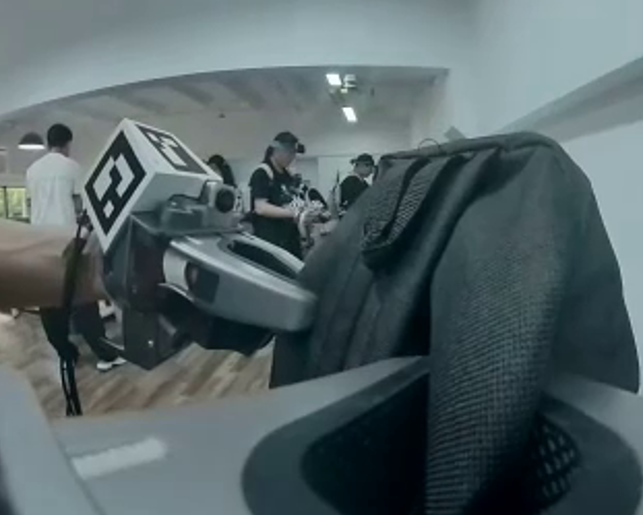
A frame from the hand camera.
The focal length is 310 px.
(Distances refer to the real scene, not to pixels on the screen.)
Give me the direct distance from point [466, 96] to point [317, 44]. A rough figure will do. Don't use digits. one hundred thirty-five centimetres
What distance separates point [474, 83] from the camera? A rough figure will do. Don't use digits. two hundred four centimetres
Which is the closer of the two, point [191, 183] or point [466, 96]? point [191, 183]
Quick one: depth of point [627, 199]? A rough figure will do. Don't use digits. seventy-six centimetres
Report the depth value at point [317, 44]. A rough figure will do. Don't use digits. two hundred thirty-seven centimetres
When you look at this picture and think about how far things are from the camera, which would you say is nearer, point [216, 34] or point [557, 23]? point [557, 23]
